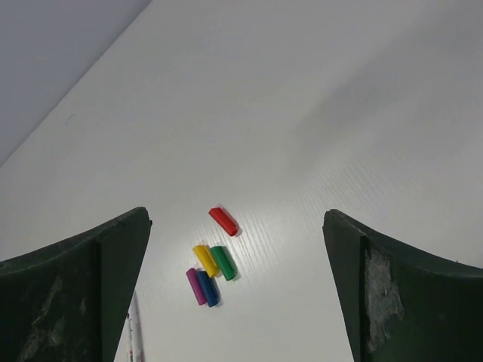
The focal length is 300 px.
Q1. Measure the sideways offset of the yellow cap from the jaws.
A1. left by 5.0 cm

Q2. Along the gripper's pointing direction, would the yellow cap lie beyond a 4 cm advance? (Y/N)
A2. Y

